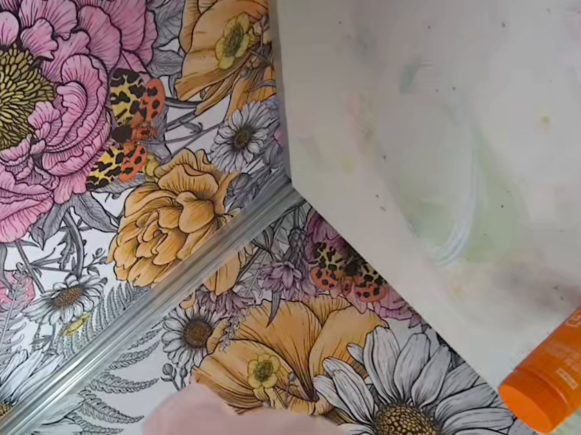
i need the depth for the point at <395, 93>
(a) 0.50 m
(b) 0.77 m
=> (a)
How far would I have to move to get from the point at <574, 53> to the point at <120, 74> in a straight line?
(a) 0.66 m
(b) 0.41 m
(c) 1.06 m
=> (b)
Find the depth of the point at <120, 74>.
(a) 0.82 m
(b) 0.33 m
(c) 0.52 m
=> (c)
In this picture, how far from the camera is the point at <574, 53>?
(a) 0.34 m
(b) 0.22 m
=> (a)
Which sits closer to the camera, the point at <100, 269> or the point at <346, 16>, in this frame?
(a) the point at <346, 16>
(b) the point at <100, 269>
=> (a)
What's the camera's distance to the point at <404, 90>?
(a) 0.49 m
(b) 0.91 m
(c) 1.70 m
(d) 3.18 m
=> (a)
how far away is the point at <472, 371> from the camera in this shot
(a) 0.79 m
(b) 1.35 m
(c) 0.46 m
=> (a)
